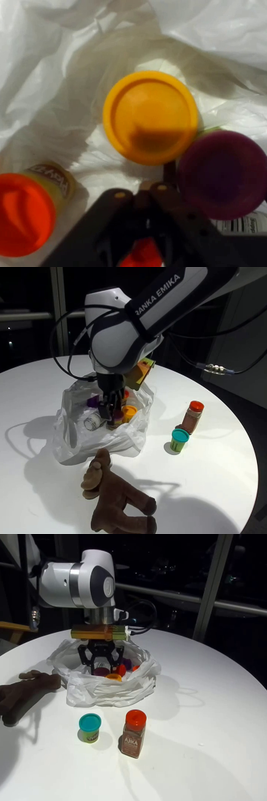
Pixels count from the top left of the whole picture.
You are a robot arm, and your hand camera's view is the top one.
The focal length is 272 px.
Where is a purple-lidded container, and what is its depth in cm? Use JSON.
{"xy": [224, 177], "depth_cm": 14.8}
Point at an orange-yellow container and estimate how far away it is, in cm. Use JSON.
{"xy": [151, 118], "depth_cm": 14.5}
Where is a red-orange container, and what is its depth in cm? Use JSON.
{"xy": [11, 215], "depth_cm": 16.4}
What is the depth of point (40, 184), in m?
0.164
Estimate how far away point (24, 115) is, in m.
0.125
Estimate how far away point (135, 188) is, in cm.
20.9
